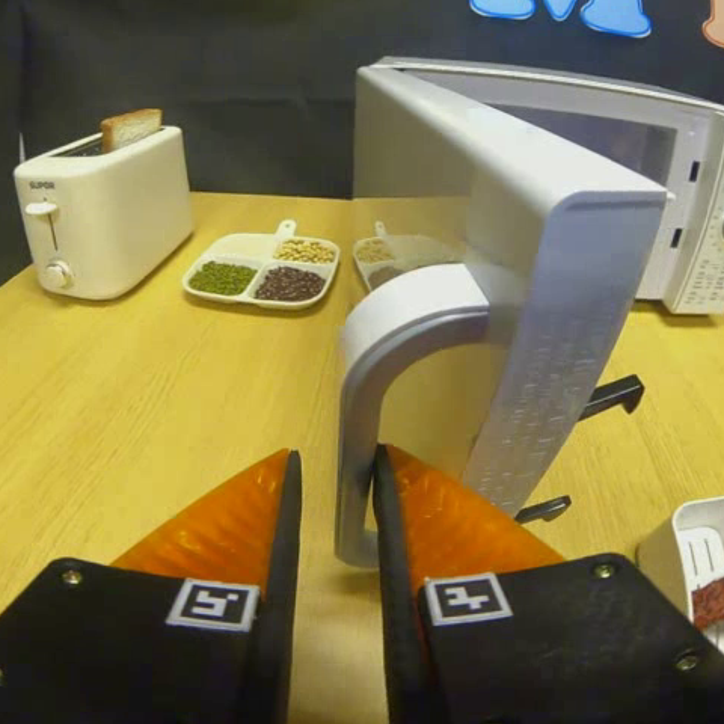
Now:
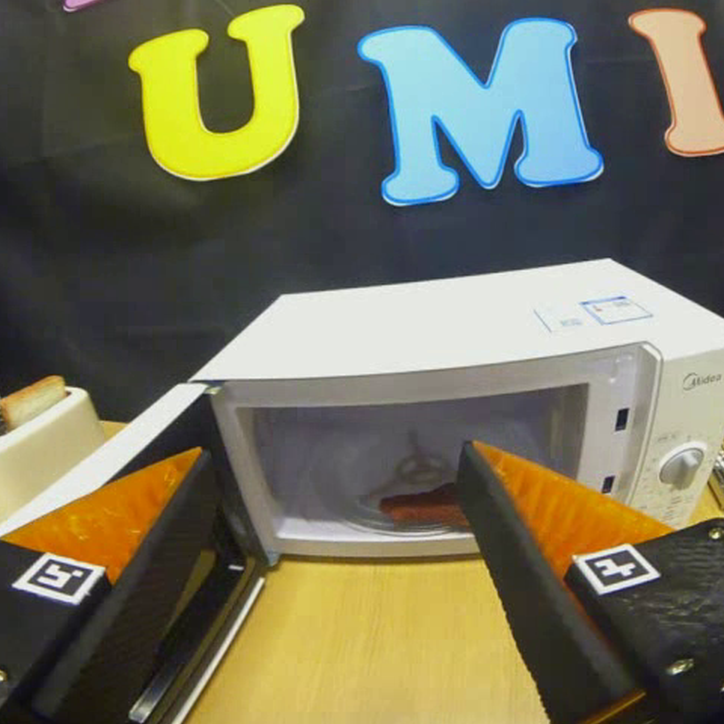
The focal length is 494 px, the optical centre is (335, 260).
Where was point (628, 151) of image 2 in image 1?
[671, 25]
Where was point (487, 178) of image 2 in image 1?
[558, 12]
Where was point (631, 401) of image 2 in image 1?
[702, 157]
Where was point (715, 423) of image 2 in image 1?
out of view
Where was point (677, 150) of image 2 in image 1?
[711, 38]
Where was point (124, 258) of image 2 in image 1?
[205, 35]
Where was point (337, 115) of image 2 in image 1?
out of view
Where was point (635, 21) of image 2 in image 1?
out of view
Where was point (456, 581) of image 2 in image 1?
hidden
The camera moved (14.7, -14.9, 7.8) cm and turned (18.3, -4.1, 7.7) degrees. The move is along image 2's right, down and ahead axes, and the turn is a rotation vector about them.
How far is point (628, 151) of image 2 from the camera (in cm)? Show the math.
Same point in image 1: (671, 25)
Lens distortion: too large to triangulate
Estimated depth ≈ 64.6 cm
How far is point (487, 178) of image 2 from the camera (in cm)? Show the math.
Same point in image 1: (558, 12)
Lens distortion: too large to triangulate
Estimated depth ≈ 68.9 cm
